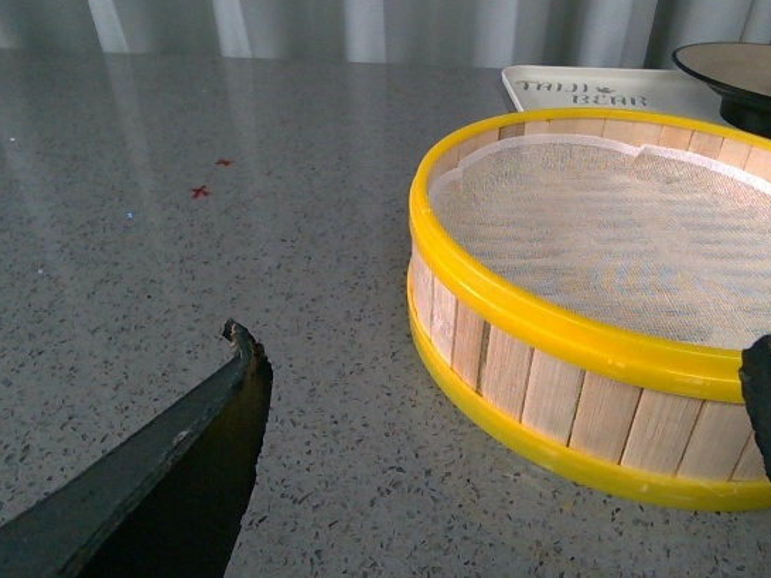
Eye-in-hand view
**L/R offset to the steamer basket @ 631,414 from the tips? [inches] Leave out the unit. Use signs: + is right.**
+1.9

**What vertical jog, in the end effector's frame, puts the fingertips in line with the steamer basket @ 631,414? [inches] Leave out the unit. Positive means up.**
-2.6

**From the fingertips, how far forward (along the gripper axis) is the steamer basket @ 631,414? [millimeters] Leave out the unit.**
50

